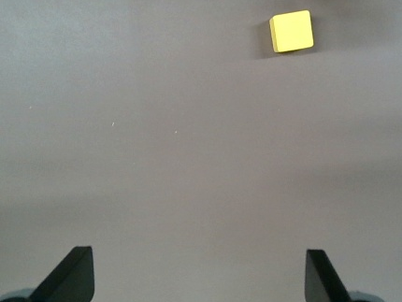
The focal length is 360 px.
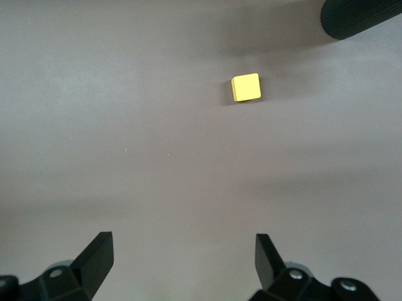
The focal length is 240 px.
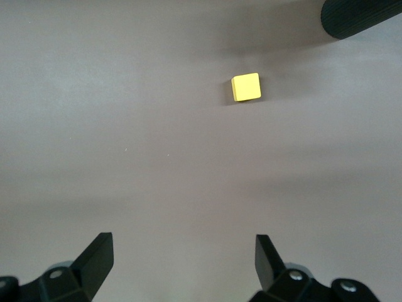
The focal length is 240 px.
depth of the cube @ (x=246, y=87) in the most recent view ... 49 cm.
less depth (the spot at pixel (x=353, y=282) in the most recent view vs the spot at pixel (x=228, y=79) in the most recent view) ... The spot at pixel (x=353, y=282) in the most recent view.
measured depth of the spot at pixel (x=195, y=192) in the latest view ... 58 cm.
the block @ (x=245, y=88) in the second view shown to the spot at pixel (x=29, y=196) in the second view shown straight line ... 57 cm.
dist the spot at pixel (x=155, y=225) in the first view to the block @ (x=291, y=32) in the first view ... 37 cm.
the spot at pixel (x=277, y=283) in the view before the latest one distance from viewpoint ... 10 cm.
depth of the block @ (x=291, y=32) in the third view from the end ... 48 cm.
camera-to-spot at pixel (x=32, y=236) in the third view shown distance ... 61 cm.
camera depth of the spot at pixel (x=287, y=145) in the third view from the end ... 56 cm.
